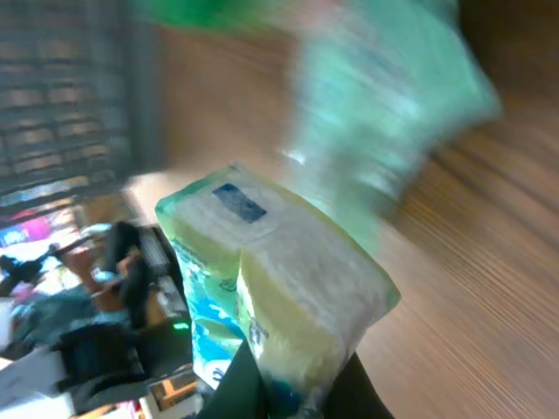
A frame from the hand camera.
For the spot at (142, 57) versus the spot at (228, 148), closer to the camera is the spot at (228, 148).
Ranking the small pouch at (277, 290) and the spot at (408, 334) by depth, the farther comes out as the spot at (408, 334).
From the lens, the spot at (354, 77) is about 6.7 inches away.
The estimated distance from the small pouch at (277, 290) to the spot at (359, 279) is 0.7 inches.
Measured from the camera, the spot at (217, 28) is 10.6 inches away.
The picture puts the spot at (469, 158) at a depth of 5.3 inches.
